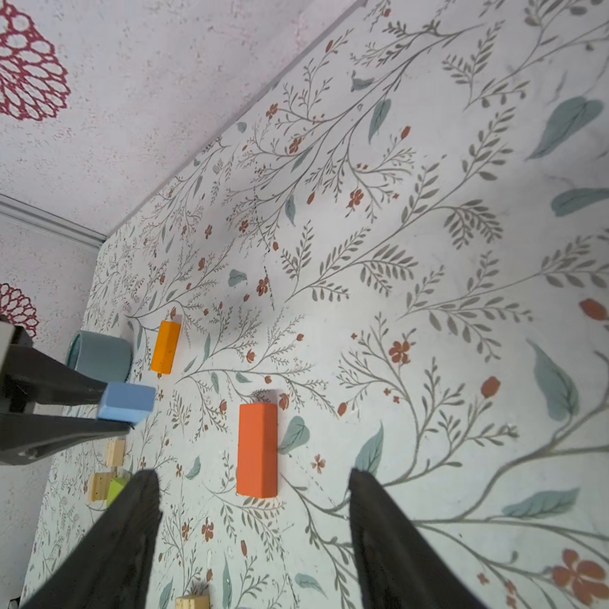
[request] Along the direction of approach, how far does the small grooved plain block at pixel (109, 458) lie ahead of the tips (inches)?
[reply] 9.8 in in the pointing direction.
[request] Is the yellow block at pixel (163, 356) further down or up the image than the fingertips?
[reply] The yellow block at pixel (163, 356) is further up in the image.
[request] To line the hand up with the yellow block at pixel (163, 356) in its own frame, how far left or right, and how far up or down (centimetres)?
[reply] To center the yellow block at pixel (163, 356) on the tool axis, the gripper moves 10.4 cm to the left and 15.4 cm down.
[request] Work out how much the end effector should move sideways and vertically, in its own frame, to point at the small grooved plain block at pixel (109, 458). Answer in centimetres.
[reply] Aligning the claw with the small grooved plain block at pixel (109, 458) in the gripper frame takes 18.6 cm to the left and 29.0 cm down.
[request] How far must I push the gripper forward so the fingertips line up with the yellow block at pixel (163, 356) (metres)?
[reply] The yellow block at pixel (163, 356) is 0.269 m ahead.
